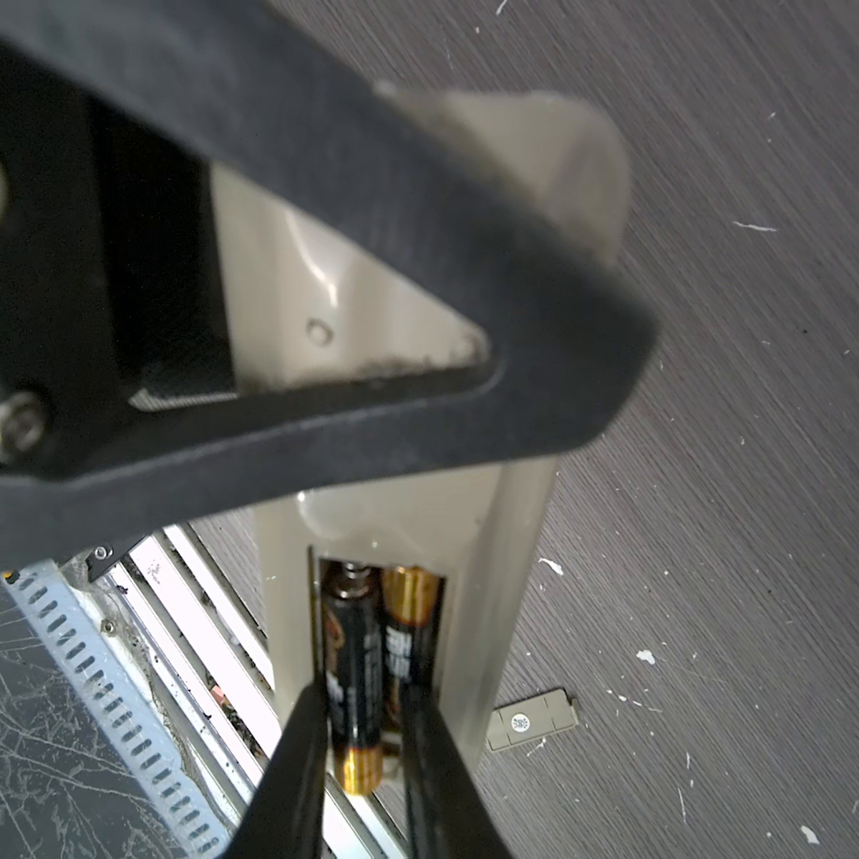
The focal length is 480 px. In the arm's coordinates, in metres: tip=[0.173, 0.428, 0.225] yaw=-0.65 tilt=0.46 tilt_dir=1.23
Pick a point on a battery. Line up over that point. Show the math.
Battery: at (353, 663)
Going straight down, the gripper lands at: (361, 709)
Gap right in the picture: about 0.000 m
Gap up in the picture: about 0.014 m
Picture right, in the arm's axes = (cos(yaw), sin(yaw)) = (cos(-0.65), sin(-0.65)) = (0.796, -0.605)
Picture up, in the arm's axes = (-sin(yaw), cos(yaw)) = (0.605, 0.796)
Move = gap right * picture right + gap up * picture up = 0.000 * (0.796, -0.605) + 0.014 * (0.605, 0.796) = (0.008, 0.011) m
Goal = tip + move = (0.173, 0.428) + (0.008, 0.011) = (0.181, 0.439) m
Length of the move = sqrt(0.008^2 + 0.011^2) = 0.014 m
Lined up to begin with (within 0.02 m)? 0.014 < 0.02, so yes
